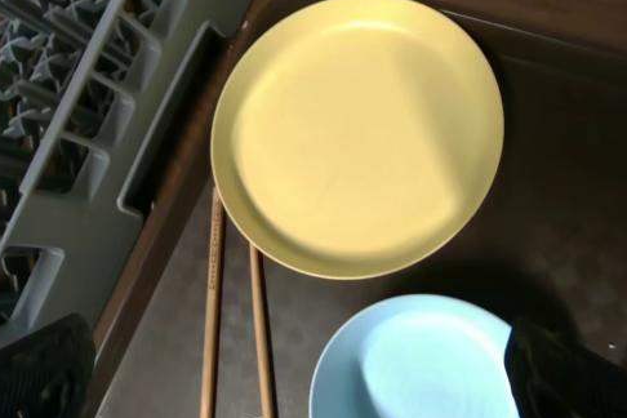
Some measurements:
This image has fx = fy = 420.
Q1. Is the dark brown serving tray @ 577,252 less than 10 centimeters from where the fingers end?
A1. no

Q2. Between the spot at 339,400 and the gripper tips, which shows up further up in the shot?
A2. the gripper tips

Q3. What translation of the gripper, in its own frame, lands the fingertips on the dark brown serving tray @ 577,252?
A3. right by 15.6 centimeters, down by 5.1 centimeters, forward by 12.7 centimeters

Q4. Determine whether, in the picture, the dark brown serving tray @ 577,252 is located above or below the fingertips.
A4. above

